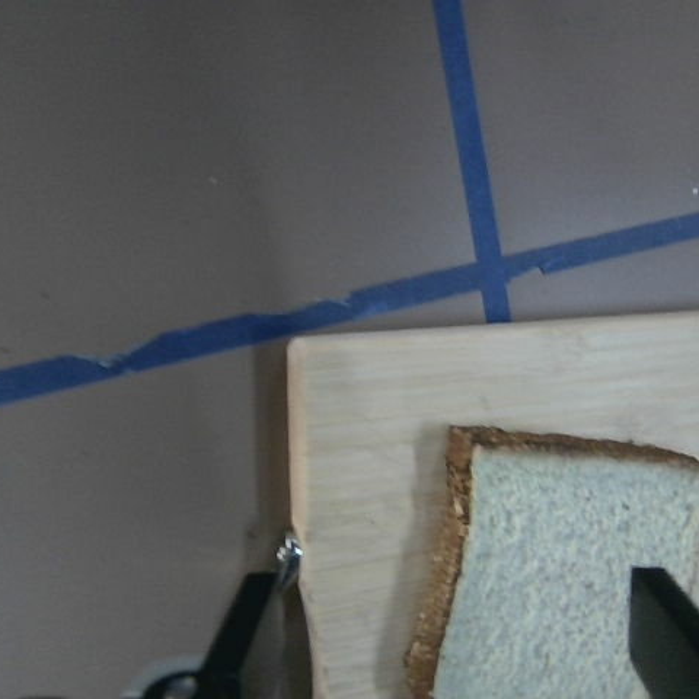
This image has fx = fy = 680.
lateral move to align with the bread: 4 centimeters to the right
estimated depth of the bread: 22 centimeters
